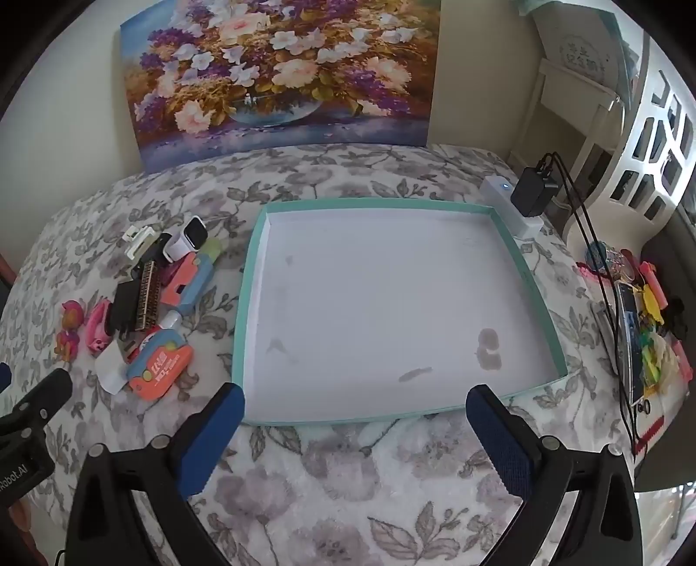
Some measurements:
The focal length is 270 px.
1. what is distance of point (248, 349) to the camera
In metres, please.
0.218 metres
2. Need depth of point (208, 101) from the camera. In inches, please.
12.7 inches
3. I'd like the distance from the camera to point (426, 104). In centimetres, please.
36.9 centimetres
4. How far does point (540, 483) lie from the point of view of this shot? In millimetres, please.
44 millimetres
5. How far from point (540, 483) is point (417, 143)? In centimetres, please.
53.3 centimetres
